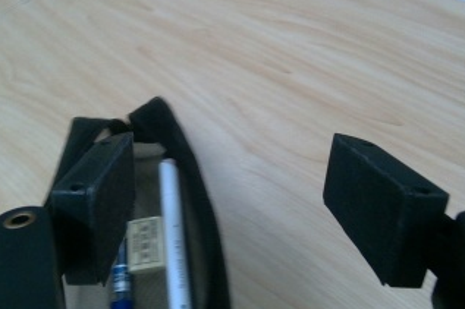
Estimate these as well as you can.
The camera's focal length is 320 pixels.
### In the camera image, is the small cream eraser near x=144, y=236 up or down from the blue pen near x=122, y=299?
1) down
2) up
2) up

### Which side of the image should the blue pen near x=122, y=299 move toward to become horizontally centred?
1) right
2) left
1) right

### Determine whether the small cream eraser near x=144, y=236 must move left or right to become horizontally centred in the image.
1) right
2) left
1) right

